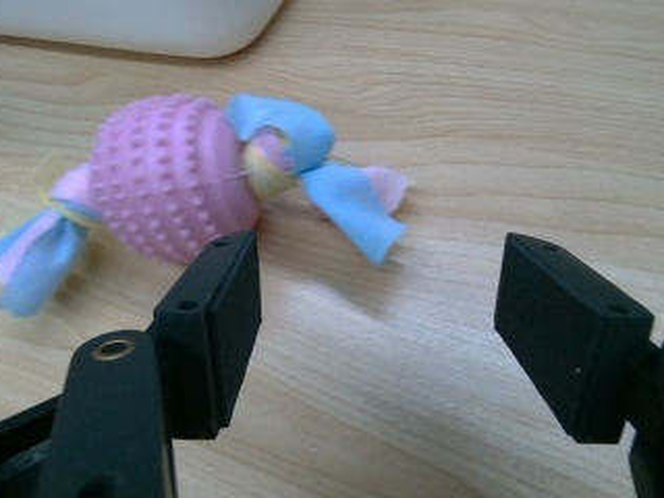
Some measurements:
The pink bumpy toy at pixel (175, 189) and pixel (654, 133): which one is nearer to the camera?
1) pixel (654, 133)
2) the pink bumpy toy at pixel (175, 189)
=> 2
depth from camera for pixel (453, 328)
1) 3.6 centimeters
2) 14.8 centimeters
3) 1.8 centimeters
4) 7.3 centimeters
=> 2
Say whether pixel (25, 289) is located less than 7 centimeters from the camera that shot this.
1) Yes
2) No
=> 2
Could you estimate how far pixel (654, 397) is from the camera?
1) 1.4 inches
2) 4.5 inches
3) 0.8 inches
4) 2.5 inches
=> 4
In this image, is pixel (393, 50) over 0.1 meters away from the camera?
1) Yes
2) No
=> 1
